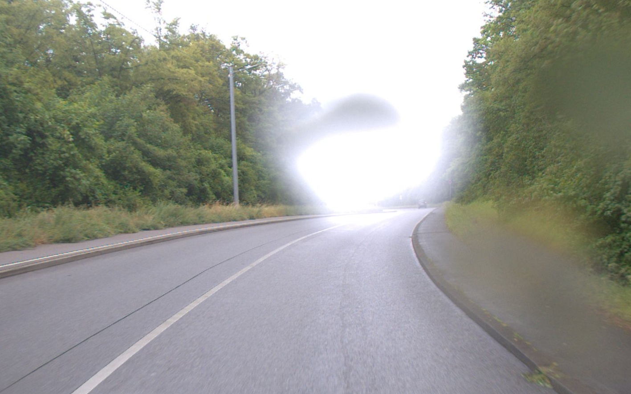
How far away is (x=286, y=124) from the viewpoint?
78.0 metres

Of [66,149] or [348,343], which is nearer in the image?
[348,343]

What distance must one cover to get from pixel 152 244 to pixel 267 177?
1683 inches

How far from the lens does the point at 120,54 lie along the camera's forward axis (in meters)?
44.0

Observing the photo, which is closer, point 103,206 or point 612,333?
point 612,333

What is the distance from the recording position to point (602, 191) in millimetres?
12846

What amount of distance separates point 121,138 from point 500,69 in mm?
16622

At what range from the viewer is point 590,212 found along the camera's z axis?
477 inches

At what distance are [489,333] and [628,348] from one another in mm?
1694

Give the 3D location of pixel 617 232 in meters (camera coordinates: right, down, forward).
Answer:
(5.04, 0.56, 12.26)

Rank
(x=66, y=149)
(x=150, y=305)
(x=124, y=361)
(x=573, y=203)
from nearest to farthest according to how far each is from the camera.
(x=124, y=361)
(x=150, y=305)
(x=573, y=203)
(x=66, y=149)

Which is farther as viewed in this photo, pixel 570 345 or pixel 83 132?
pixel 83 132

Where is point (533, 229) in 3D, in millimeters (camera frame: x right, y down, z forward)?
(6776, 956, 22731)

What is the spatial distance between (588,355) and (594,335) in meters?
0.72

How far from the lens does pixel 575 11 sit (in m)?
8.40

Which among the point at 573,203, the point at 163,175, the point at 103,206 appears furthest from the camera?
the point at 163,175

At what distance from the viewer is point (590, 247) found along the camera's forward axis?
1302 centimetres

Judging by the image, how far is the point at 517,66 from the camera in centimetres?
2236

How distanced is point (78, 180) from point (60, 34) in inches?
942

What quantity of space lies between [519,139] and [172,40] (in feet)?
101

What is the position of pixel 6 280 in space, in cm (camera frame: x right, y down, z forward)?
(-518, 134, 1183)

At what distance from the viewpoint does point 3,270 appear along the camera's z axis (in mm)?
12751

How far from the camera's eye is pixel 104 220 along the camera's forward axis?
24.9 metres
